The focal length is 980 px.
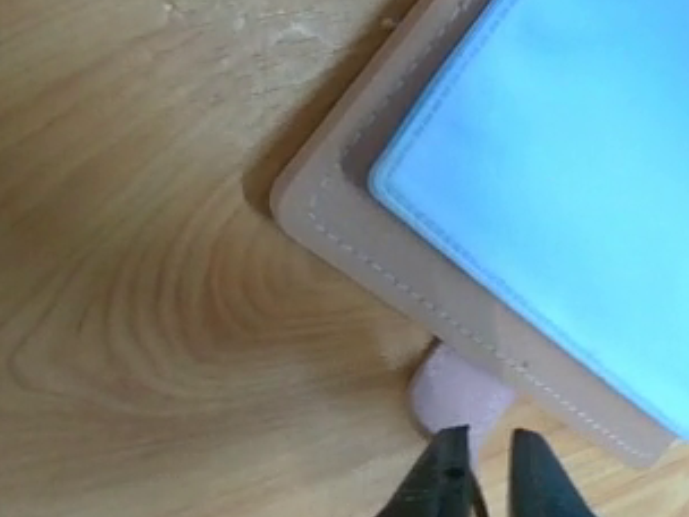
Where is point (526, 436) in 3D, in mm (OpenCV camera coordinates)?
(26, 25, 136)

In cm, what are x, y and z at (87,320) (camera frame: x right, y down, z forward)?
(-3.3, 0.8, 13.4)

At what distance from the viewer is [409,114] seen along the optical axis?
13.2 centimetres

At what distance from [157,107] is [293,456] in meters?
0.06

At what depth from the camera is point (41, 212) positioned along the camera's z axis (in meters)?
0.13

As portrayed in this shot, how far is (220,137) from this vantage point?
0.13m

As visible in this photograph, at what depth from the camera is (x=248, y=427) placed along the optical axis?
0.496 ft

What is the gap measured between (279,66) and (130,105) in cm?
1.9

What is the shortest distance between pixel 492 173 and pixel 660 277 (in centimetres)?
3.9

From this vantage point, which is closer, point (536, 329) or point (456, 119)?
point (456, 119)

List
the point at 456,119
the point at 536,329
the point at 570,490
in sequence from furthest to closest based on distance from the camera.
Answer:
the point at 536,329 > the point at 456,119 > the point at 570,490

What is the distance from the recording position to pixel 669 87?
0.471ft

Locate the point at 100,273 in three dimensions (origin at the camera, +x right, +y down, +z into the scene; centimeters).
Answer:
(-3.1, 0.2, 13.2)

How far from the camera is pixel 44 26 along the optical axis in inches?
4.61

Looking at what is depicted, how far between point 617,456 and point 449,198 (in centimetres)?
6.8

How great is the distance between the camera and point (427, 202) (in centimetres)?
13.6

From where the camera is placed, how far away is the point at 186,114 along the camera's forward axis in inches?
5.03

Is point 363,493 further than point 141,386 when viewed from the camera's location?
Yes

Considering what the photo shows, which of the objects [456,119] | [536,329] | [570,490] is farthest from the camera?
[536,329]

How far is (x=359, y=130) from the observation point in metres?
0.13

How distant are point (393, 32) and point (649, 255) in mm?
56

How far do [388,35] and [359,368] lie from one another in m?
0.05
